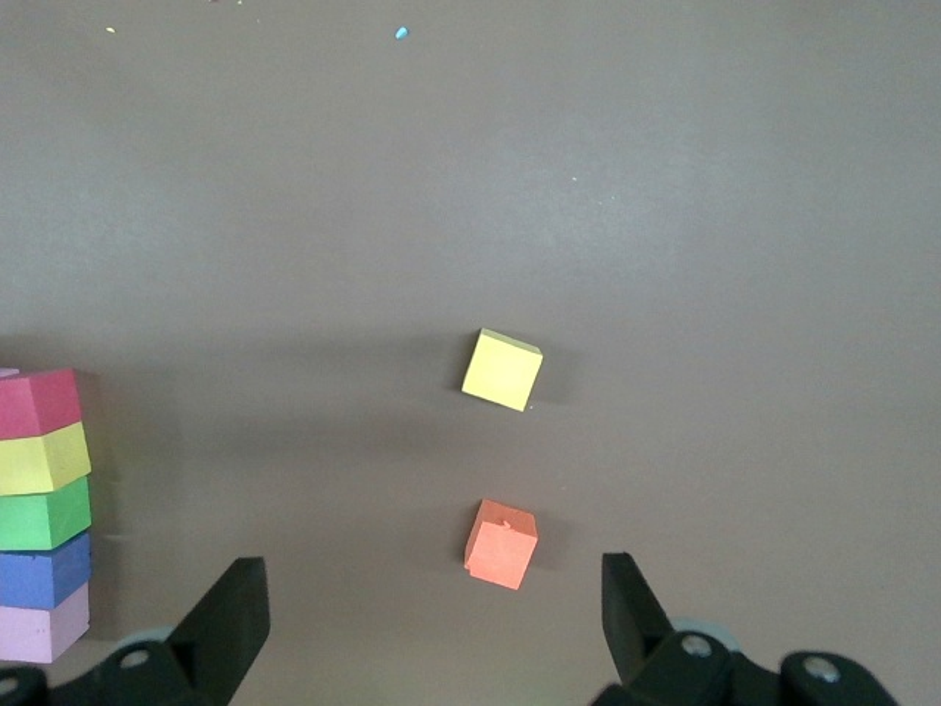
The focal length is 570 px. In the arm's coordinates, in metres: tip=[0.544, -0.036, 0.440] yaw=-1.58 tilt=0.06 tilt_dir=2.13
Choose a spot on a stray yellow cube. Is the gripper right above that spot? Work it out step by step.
Stray yellow cube: pixel (505, 364)
Going straight down, the gripper lands at: (478, 358)
Error right in the image ≈ 0.025 m
Error up in the image ≈ -0.005 m
Image right, in the arm's axes = (cos(yaw), sin(yaw)) = (cos(-1.58), sin(-1.58)) = (-0.009, -1.000)
Image up, in the arm's axes = (-sin(yaw), cos(yaw)) = (1.000, -0.009)
Move = error right × image right + error up × image up = 0.025 × (-0.009, -1.000) + (-0.005) × (1.000, -0.009) = (-0.005, -0.025) m
New position = tip + move = (0.544, -0.036) + (-0.005, -0.025) = (0.539, -0.061) m
Length of the move = √((-0.005)² + (-0.025)²) = 0.025 m
Lined up (within 0.02 m)? 0.025 ≥ 0.02, so no
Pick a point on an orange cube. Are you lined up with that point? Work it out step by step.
Orange cube: pixel (505, 537)
Going straight down, the gripper lands at: (478, 358)
Error right in the image ≈ 0.025 m
Error up in the image ≈ -0.182 m
Image right, in the arm's axes = (cos(yaw), sin(yaw)) = (cos(-1.58), sin(-1.58)) = (-0.009, -1.000)
Image up, in the arm's axes = (-sin(yaw), cos(yaw)) = (1.000, -0.009)
Move = error right × image right + error up × image up = 0.025 × (-0.009, -1.000) + (-0.182) × (1.000, -0.009) = (-0.182, -0.023) m
New position = tip + move = (0.544, -0.036) + (-0.182, -0.023) = (0.362, -0.059) m
Length of the move = √((-0.182)² + (-0.023)²) = 0.183 m
Lined up (within 0.02 m)? 0.183 ≥ 0.02, so no
